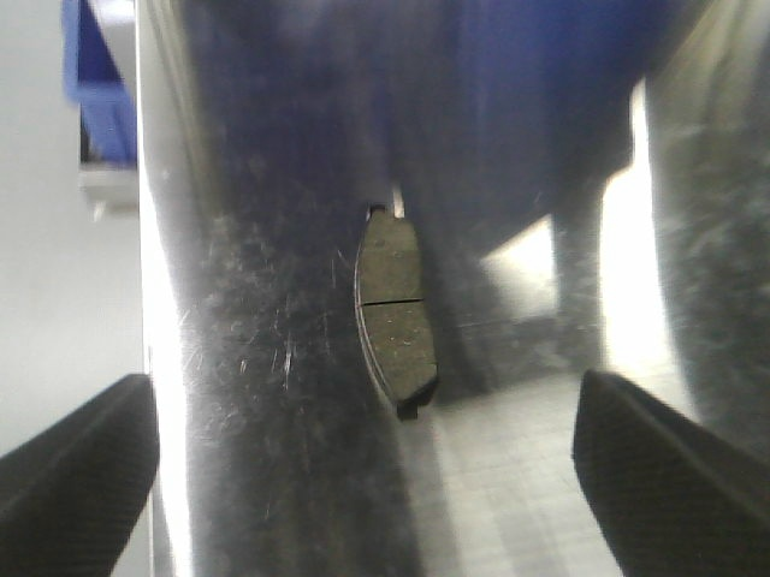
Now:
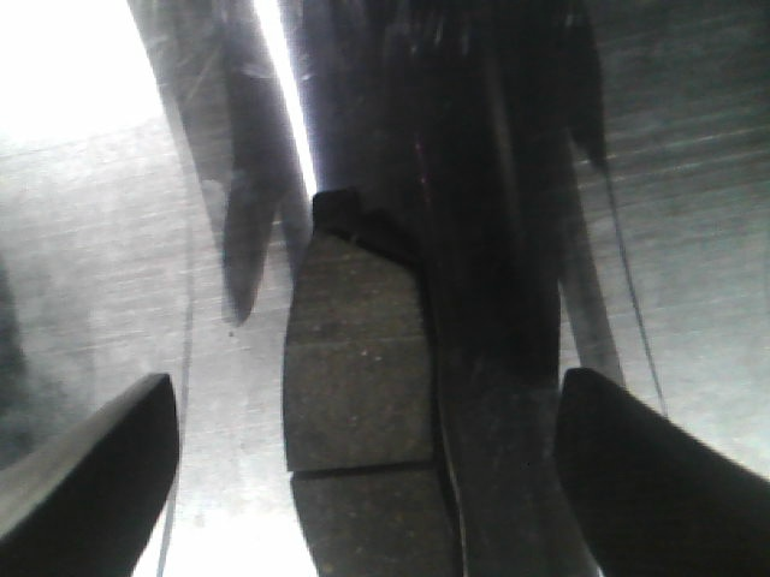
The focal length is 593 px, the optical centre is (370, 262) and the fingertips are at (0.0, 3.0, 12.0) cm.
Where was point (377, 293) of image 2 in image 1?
[399, 231]
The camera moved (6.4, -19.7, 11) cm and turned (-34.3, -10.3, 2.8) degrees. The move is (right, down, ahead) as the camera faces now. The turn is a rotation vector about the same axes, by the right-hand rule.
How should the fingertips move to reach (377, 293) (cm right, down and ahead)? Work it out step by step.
Same point in image 1: (399, 231)
Lens distortion: small
Without the rotation = (399, 231) rotated by (34.3, 10.3, -2.8) degrees = (521, -204)
Disparity in y = -204 - 293 = -497 px
Pixels from centre = -204 - 262 = -466 px
Depth = (focal length * move down - pixels from centre * move ahead) / disparity = (593 * (-19.7) - (-466) * 11) / (-497) = (-11682.1 - (-5126)) / (-497) = -6556.1 / (-497) = 13.2 cm
Right of the camera = (x - centre x) * depth / focal length = (377 - 370) * 13.2 / 593 = 0.2 cm
Down from the camera = (y - centre y) * depth / focal length = (293 - 262) * 13.2 / 593 = 0.7 cm
From the fingertips = (right, down, depth) - fingertips = (0.2, 0.7, 13.2) - (0.0, 3.0, 12.0) = (0.2, -2.3, 1.2) cm
Between the fingers? no
